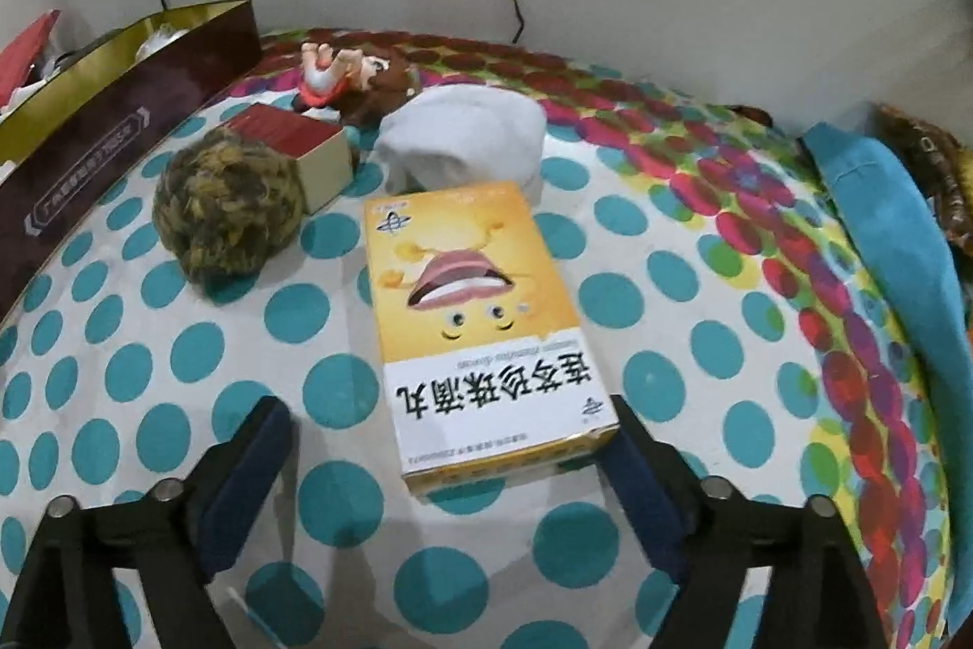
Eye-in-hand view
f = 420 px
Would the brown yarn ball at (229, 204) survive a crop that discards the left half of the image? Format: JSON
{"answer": "no"}

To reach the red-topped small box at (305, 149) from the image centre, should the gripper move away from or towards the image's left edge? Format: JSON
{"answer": "towards"}

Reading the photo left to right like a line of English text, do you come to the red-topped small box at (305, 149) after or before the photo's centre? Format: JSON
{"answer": "before"}

